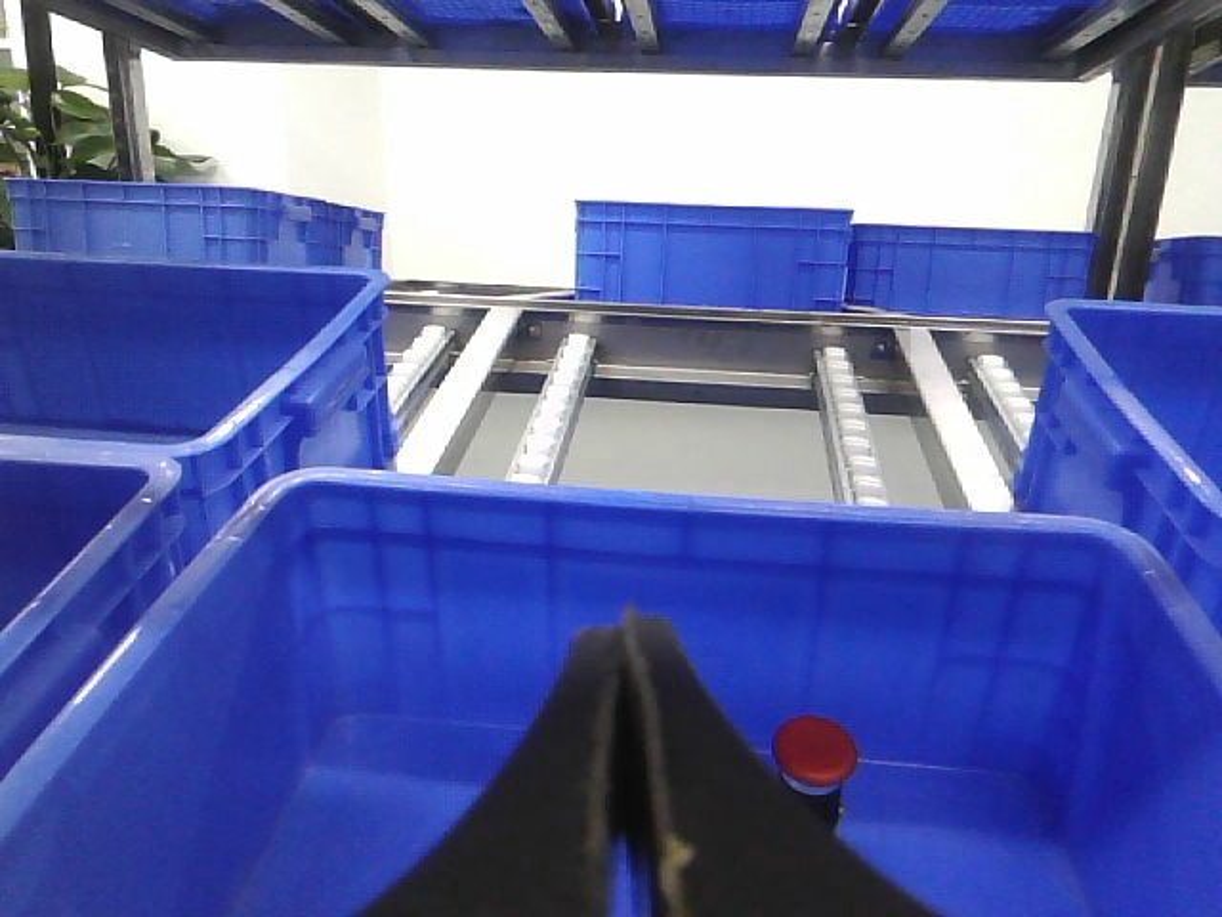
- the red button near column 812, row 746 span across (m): 0.038
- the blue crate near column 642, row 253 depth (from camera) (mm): 1497
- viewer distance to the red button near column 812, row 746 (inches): 17.4
